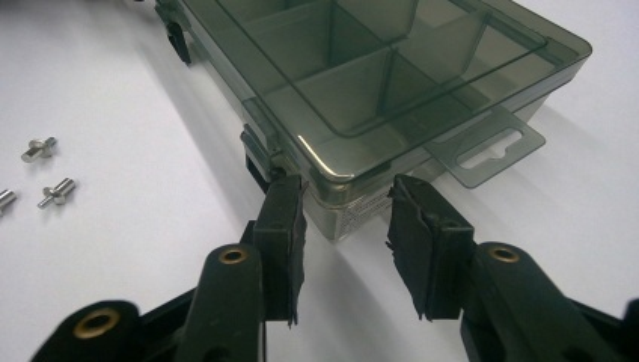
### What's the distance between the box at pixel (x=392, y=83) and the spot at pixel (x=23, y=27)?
Around 25.8 centimetres, point to point.

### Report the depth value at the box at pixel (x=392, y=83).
Roughly 10.9 centimetres.

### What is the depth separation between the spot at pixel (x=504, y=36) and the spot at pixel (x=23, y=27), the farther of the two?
by 7.4 centimetres

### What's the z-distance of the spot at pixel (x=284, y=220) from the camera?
It's about 7.2 centimetres away.

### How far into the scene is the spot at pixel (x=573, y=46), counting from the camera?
Somewhere near 13.8 centimetres.

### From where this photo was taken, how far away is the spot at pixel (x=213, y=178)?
Estimated at 15.4 centimetres.

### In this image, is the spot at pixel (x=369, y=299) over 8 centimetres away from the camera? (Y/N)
Y

